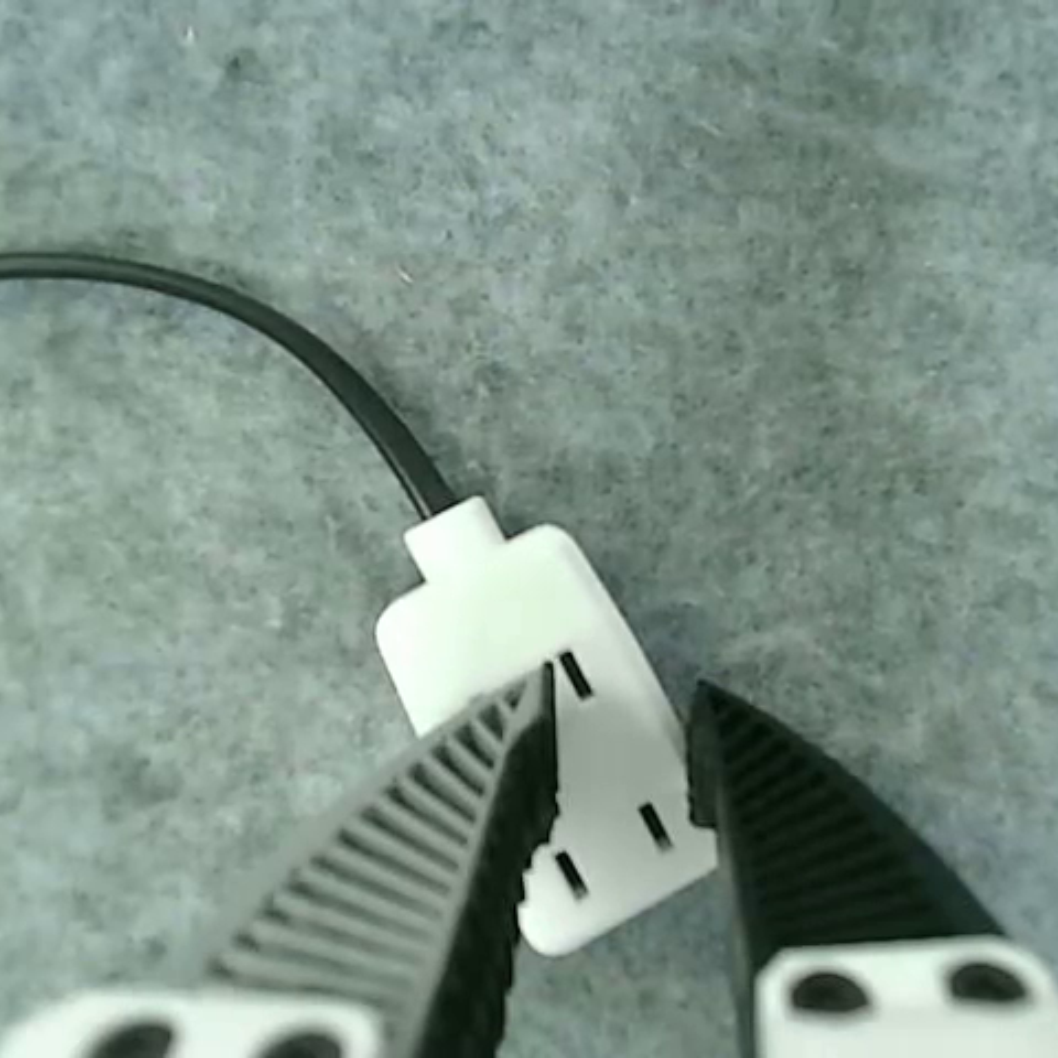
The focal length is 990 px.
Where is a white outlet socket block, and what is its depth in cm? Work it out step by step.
Position in the image: (510, 607)
Edge pixels: (435, 517), (646, 906)
Apparent size = sqrt((646 - 435)^2 + (906 - 517)^2) = 443 px
Physical size ≈ 5.7 cm
Distance = focal length * physical size / apparent size = 990 * 5.7 / 443 = 12.7 cm
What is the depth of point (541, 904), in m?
0.13
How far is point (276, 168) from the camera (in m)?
0.13
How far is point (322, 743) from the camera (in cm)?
13.6
